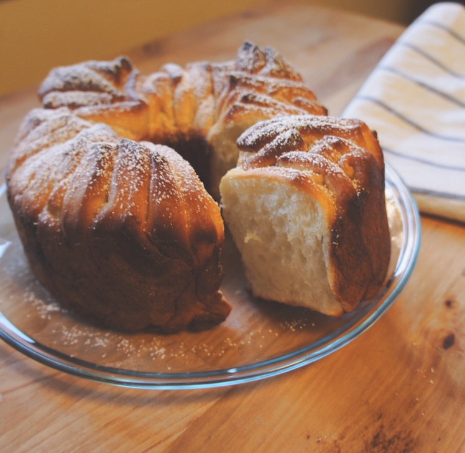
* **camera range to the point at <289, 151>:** 52.7 centimeters
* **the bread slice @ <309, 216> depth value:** 50.9 centimeters
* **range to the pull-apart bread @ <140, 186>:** 50.7 centimeters
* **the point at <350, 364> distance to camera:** 52.6 centimeters
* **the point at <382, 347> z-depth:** 53.7 centimeters
